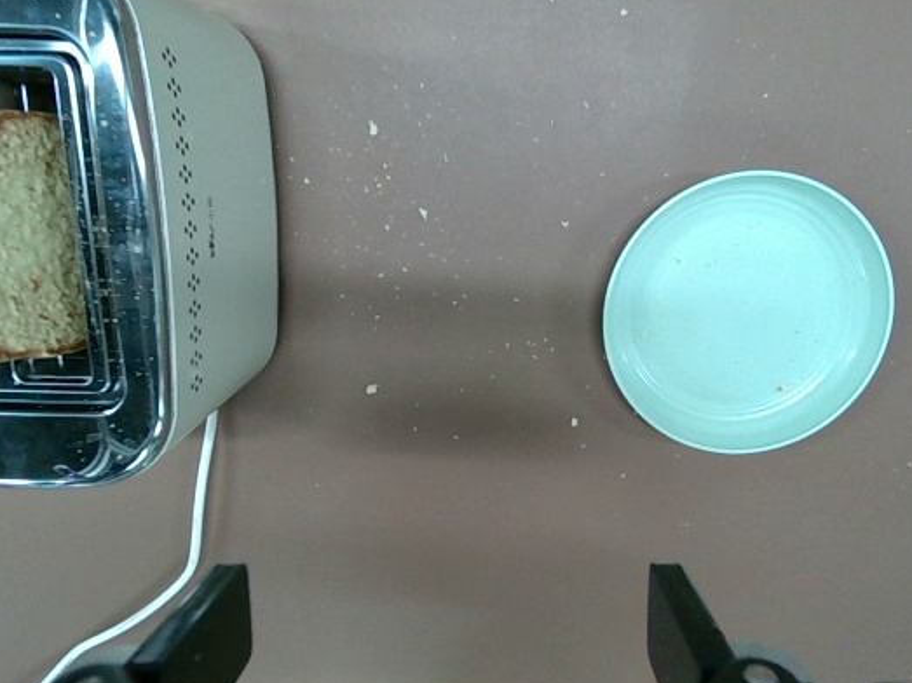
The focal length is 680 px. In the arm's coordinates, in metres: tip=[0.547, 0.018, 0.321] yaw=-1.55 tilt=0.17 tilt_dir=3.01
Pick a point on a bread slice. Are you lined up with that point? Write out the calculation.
Bread slice: at (4, 237)
Where the gripper would land: (491, 291)
Offset right in the picture ≈ -0.197 m
Offset up in the picture ≈ 0.069 m
Picture right, in the arm's axes = (cos(yaw), sin(yaw)) = (cos(-1.55), sin(-1.55)) = (0.021, -1.000)
Picture up, in the arm's axes = (-sin(yaw), cos(yaw)) = (1.000, 0.021)
Move = offset right * picture right + offset up * picture up = -0.197 * (0.021, -1.000) + 0.069 * (1.000, 0.021) = (0.065, 0.198) m
Goal = tip + move = (0.547, 0.018) + (0.065, 0.198) = (0.612, 0.216) m
Distance to move = sqrt(0.065^2 + 0.198^2) = 0.208 m
Lined up (within 0.02 m)? 0.208 >= 0.02, so no
